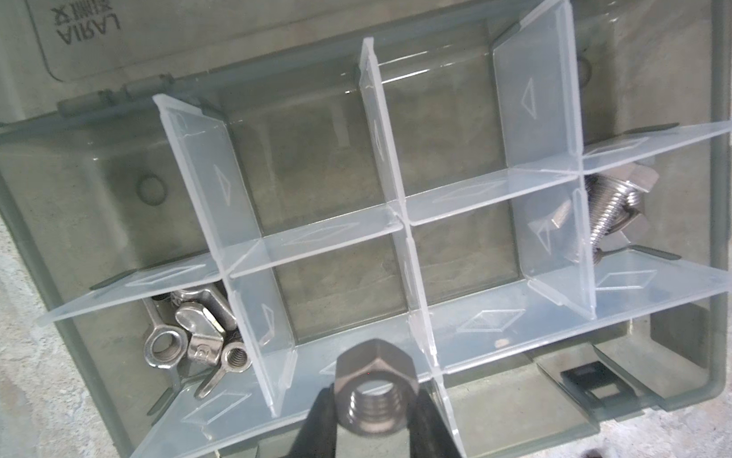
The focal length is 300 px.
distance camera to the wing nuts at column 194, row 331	0.16 meters.
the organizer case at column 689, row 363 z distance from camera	0.16 meters.
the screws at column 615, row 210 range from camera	0.14 meters.
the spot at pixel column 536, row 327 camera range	0.14 meters.
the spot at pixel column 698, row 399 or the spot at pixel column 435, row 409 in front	The spot at pixel column 435, row 409.
